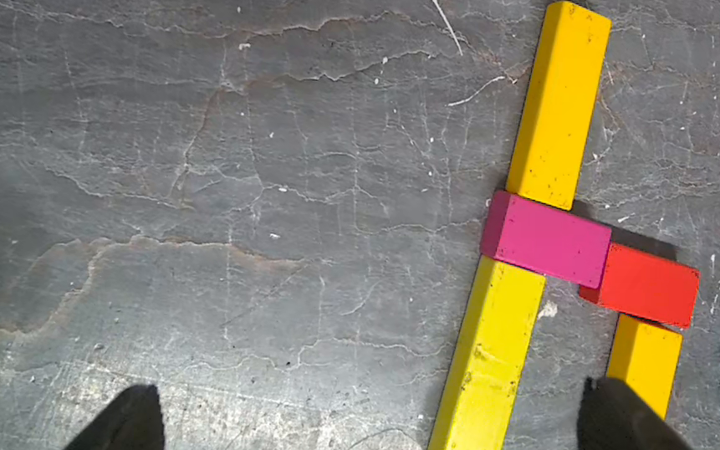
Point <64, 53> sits 210 mm from the camera.
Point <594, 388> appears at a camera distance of 98 mm.
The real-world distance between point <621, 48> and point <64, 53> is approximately 263 mm.
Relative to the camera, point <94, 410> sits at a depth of 236 mm.
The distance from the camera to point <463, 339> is 272 mm.
